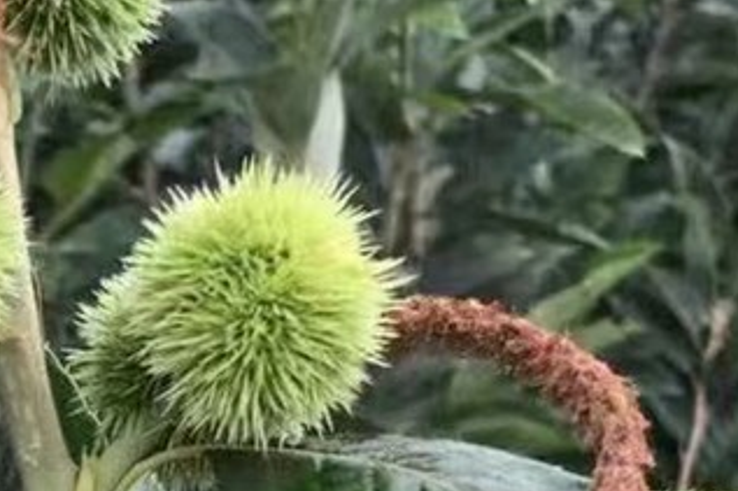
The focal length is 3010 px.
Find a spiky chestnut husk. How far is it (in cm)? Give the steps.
Pixel: (257, 306)
Edges: (180, 433), (329, 184)
Apparent span = sqrt((329 - 180)**2 + (433 - 184)**2) = 290 px
Physical span ~ 4.8 cm
Depth = focal length * physical span / apparent span = 3010 * 4.8 / 290 = 49.8 cm
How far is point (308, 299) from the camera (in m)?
0.494
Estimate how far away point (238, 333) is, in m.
0.489
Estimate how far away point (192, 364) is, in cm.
49.5
